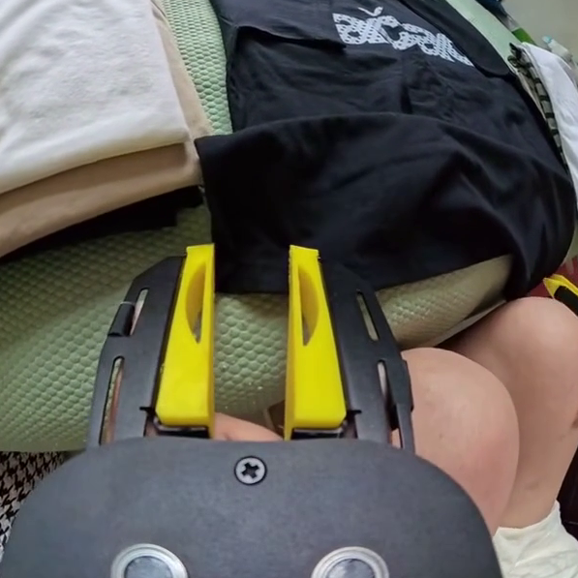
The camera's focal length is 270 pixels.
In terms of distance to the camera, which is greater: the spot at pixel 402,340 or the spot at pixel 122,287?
the spot at pixel 402,340
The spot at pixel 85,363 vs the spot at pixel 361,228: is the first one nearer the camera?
yes
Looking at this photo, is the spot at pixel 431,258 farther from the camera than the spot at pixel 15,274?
yes
